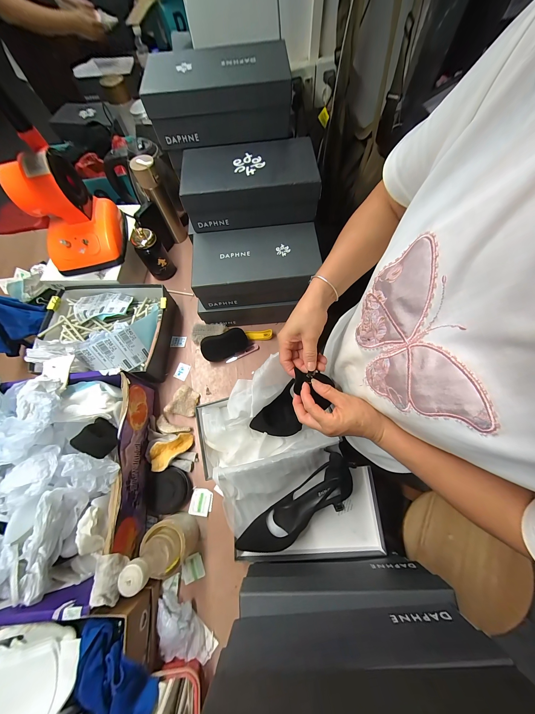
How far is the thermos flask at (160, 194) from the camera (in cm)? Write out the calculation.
Endpoints: (137, 155), (179, 244)
Actual span ≈ 30.1 cm
Span in the image = √((179 − 137)² + (244 − 155)²) = 98 px
Focal length ≈ 230 px
Distance from the camera = focal length × actual span / span in the image = 230 × 30.1 / 98 = 70.6 cm
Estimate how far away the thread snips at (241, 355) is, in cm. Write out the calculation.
Endpoints: (225, 361), (258, 345)
Actual span ≈ 10.5 cm
Span in the image = √((258 − 225)² + (361 − 345)²) = 37 px
Distance from the camera = focal length × actual span / span in the image = 230 × 10.5 / 37 = 65.3 cm
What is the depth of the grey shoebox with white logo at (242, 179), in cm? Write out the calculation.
Endpoints: (179, 193), (321, 178)
Actual span ≈ 33.5 cm
Span in the image = √((321 − 179)² + (193 − 178)²) = 143 px
Distance from the camera = focal length × actual span / span in the image = 230 × 33.5 / 143 = 53.9 cm
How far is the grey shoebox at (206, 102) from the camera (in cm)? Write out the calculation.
Endpoints: (140, 99), (291, 83)
Actual span ≈ 33.4 cm
Span in the image = √((291 − 140)² + (99 − 83)²) = 152 px
Distance from the camera = focal length × actual span / span in the image = 230 × 33.4 / 152 = 50.5 cm
